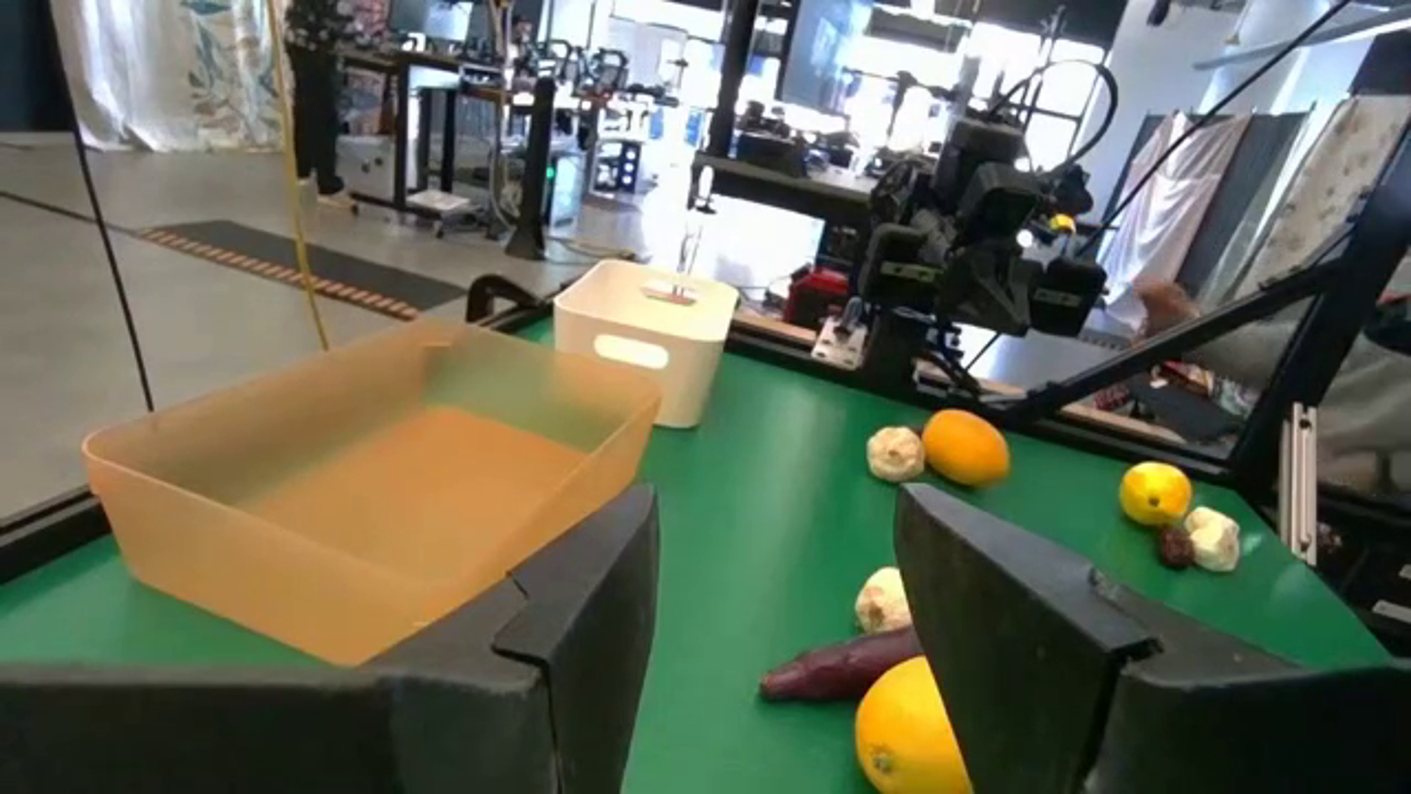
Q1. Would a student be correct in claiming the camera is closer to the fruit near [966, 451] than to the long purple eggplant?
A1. No

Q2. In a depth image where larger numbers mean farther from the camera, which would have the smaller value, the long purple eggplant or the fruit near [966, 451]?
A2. The long purple eggplant

